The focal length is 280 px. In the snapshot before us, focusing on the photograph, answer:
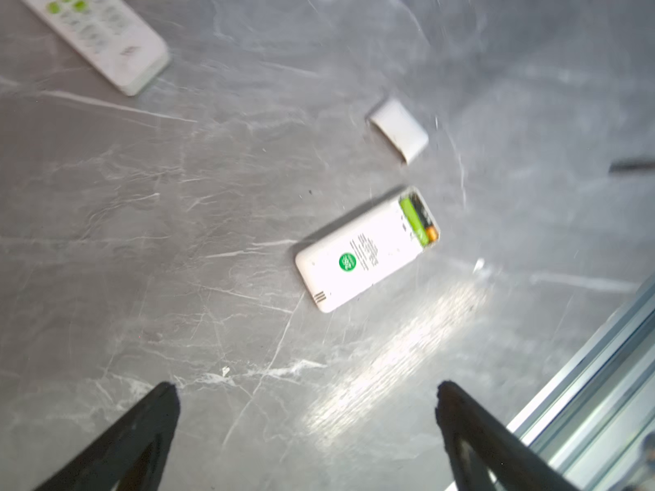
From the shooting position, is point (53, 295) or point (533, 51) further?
point (533, 51)

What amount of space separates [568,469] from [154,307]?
39.9 cm

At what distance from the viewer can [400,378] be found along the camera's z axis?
253 millimetres

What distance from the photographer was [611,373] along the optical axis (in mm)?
294

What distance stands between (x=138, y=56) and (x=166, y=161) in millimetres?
84

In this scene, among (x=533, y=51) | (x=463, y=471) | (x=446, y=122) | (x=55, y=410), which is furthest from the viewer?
(x=533, y=51)

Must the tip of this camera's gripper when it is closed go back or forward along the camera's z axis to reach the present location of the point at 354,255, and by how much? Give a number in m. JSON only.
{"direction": "forward", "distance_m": 0.141}

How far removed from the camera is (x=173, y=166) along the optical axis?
9.15 inches

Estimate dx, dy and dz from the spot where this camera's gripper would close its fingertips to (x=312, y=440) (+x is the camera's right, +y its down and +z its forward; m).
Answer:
(-0.006, 0.105, 0.142)

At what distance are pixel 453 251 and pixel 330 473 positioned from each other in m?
0.21

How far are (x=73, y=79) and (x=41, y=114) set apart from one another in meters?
0.04

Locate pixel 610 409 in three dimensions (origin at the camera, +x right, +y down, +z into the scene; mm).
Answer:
(271, 147, 288)

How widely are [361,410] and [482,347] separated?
126mm

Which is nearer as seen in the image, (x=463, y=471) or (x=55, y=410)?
(x=463, y=471)

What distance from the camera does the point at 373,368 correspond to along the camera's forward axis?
250mm

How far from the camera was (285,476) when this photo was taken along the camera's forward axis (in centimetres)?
23.0

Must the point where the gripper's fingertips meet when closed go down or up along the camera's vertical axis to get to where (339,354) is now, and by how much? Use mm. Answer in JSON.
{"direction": "down", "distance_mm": 41}

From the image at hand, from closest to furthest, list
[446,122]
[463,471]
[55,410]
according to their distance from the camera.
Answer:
[463,471], [55,410], [446,122]

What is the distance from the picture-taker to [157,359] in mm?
219

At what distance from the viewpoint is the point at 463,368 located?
264 mm

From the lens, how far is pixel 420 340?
25.9 cm

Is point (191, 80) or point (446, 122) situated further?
point (446, 122)

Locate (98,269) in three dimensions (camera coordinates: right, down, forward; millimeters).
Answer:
(-191, 19, 216)

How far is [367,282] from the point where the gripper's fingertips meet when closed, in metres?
0.15

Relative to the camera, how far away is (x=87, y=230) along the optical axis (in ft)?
0.71

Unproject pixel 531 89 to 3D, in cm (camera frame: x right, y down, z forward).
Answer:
(21.1, -15.2, 30.0)

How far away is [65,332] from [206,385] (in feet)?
0.39
